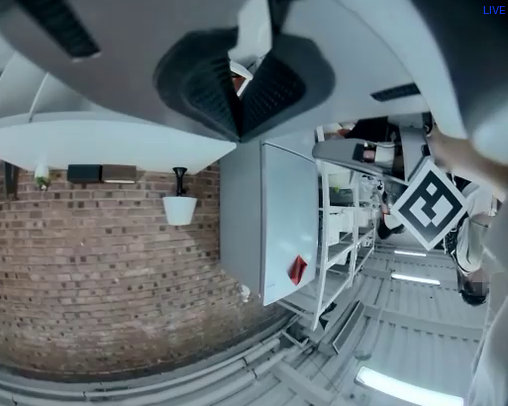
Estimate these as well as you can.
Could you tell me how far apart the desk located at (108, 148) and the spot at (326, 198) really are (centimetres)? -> roughly 130.5 centimeters
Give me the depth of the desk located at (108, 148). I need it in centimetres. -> roughly 47.2 centimeters
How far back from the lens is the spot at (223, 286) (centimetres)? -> roughly 121.6 centimeters
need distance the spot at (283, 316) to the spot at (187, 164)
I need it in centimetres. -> roughly 229.0 centimeters
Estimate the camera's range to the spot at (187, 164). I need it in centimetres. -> roughly 84.1 centimeters
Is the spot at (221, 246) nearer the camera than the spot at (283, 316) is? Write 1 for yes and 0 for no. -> 1
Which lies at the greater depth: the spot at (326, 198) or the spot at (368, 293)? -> the spot at (368, 293)
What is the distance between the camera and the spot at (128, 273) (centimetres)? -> roughly 74.1 centimeters
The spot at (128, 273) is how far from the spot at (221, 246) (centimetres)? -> roughly 72.0 centimeters
